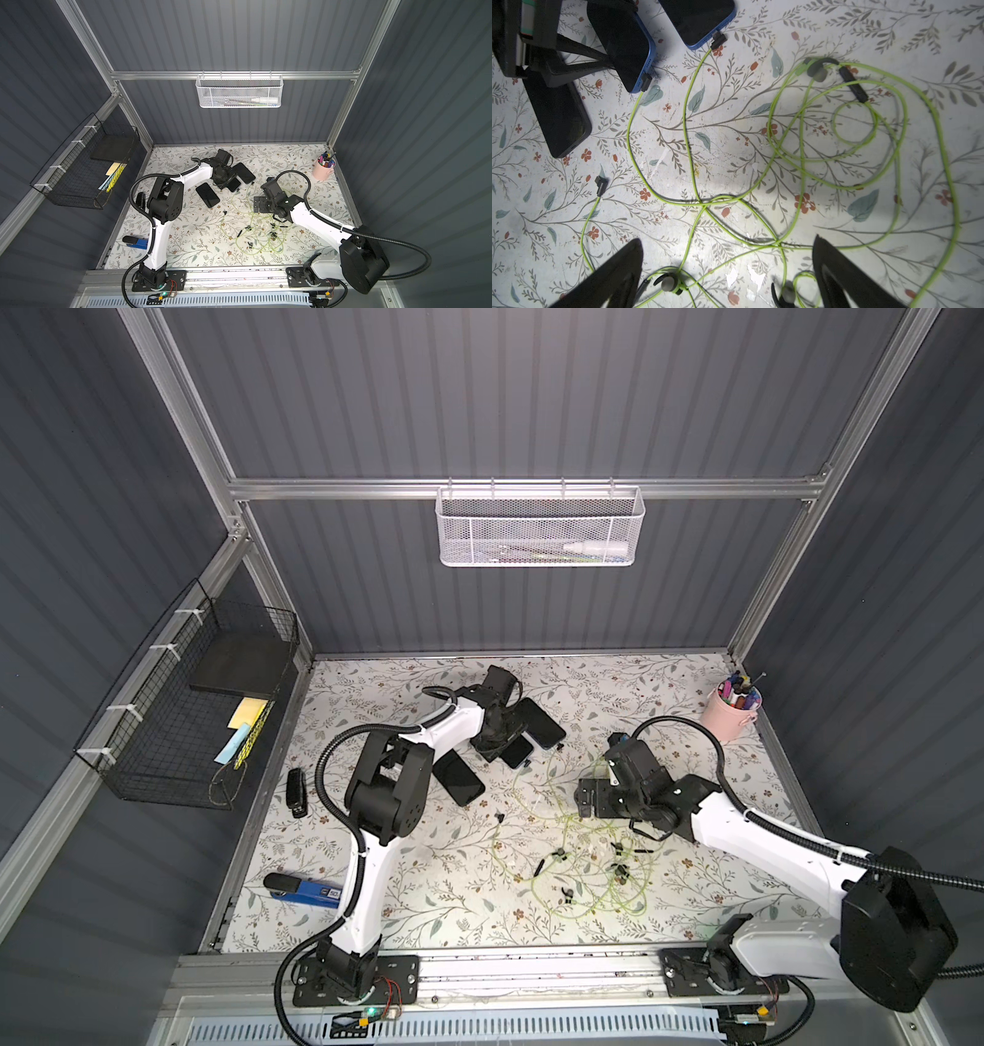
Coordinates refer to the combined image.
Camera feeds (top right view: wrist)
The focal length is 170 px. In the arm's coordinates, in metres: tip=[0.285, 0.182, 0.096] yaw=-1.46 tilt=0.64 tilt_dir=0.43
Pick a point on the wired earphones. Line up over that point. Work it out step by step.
Wired earphones: at (703, 204)
Spot straight below the gripper: (750, 216)
Error right in the image ≈ -0.050 m
Error up in the image ≈ 0.010 m
Image right, in the arm's axes = (cos(yaw), sin(yaw)) = (cos(-1.46), sin(-1.46)) = (0.111, -0.994)
Image up, in the arm's axes = (-sin(yaw), cos(yaw)) = (0.994, 0.111)
Move = error right * image right + error up * image up = -0.050 * (0.111, -0.994) + 0.010 * (0.994, 0.111) = (0.004, 0.051) m
Target = tip + move = (0.285, 0.182) + (0.004, 0.051) = (0.289, 0.233) m
Distance to move = sqrt(0.004^2 + 0.051^2) = 0.051 m
Lined up before moving (within 0.02 m)? 0.051 >= 0.02, so no
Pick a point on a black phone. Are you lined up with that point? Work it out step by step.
Black phone: at (559, 114)
Spot straight below the gripper: (750, 216)
Error right in the image ≈ -0.264 m
Error up in the image ≈ 0.115 m
Image right, in the arm's axes = (cos(yaw), sin(yaw)) = (cos(-1.46), sin(-1.46)) = (0.111, -0.994)
Image up, in the arm's axes = (-sin(yaw), cos(yaw)) = (0.994, 0.111)
Move = error right * image right + error up * image up = -0.264 * (0.111, -0.994) + 0.115 * (0.994, 0.111) = (0.085, 0.275) m
Target = tip + move = (0.285, 0.182) + (0.085, 0.275) = (0.370, 0.457) m
Distance to move = sqrt(0.085^2 + 0.275^2) = 0.288 m
Lined up (within 0.02 m)? 0.288 >= 0.02, so no
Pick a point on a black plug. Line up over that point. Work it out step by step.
Black plug: at (646, 81)
Spot straight below the gripper: (750, 216)
Error right in the image ≈ -0.117 m
Error up in the image ≈ 0.139 m
Image right, in the arm's axes = (cos(yaw), sin(yaw)) = (cos(-1.46), sin(-1.46)) = (0.111, -0.994)
Image up, in the arm's axes = (-sin(yaw), cos(yaw)) = (0.994, 0.111)
Move = error right * image right + error up * image up = -0.117 * (0.111, -0.994) + 0.139 * (0.994, 0.111) = (0.125, 0.132) m
Target = tip + move = (0.285, 0.182) + (0.125, 0.132) = (0.410, 0.314) m
Distance to move = sqrt(0.125^2 + 0.132^2) = 0.182 m
Lined up before moving (within 0.02 m)? 0.182 >= 0.02, so no
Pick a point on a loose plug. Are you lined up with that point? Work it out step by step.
Loose plug: at (600, 184)
Spot straight below the gripper: (750, 216)
Error right in the image ≈ -0.187 m
Error up in the image ≈ 0.028 m
Image right, in the arm's axes = (cos(yaw), sin(yaw)) = (cos(-1.46), sin(-1.46)) = (0.111, -0.994)
Image up, in the arm's axes = (-sin(yaw), cos(yaw)) = (0.994, 0.111)
Move = error right * image right + error up * image up = -0.187 * (0.111, -0.994) + 0.028 * (0.994, 0.111) = (0.007, 0.189) m
Target = tip + move = (0.285, 0.182) + (0.007, 0.189) = (0.292, 0.371) m
Distance to move = sqrt(0.007^2 + 0.189^2) = 0.189 m
Lined up (within 0.02 m)? 0.189 >= 0.02, so no
